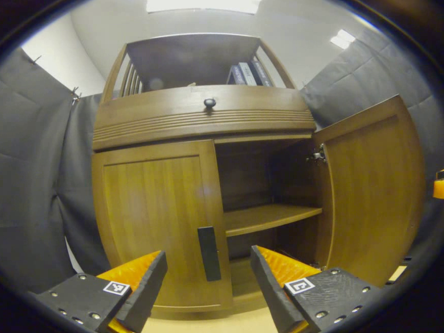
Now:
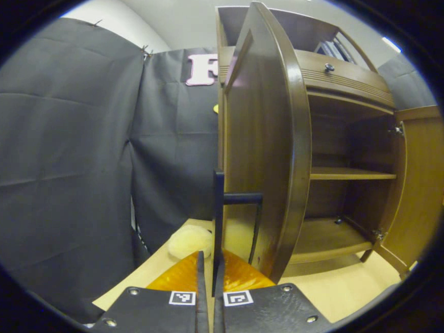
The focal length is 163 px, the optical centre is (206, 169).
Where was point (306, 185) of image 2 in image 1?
moved
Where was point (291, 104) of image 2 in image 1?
moved
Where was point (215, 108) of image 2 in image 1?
hidden
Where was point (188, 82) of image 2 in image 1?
hidden
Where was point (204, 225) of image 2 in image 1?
hidden
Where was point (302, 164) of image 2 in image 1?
moved
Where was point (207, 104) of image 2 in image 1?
hidden
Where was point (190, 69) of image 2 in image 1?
hidden
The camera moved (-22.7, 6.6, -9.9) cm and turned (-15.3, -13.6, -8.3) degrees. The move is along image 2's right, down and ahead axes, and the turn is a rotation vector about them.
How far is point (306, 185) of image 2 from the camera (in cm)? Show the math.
Same point in image 1: it moved, so can't triangulate
Estimated depth ≈ 8.9 cm
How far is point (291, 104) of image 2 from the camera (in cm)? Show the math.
Same point in image 1: it moved, so can't triangulate
Estimated depth ≈ 8.4 cm
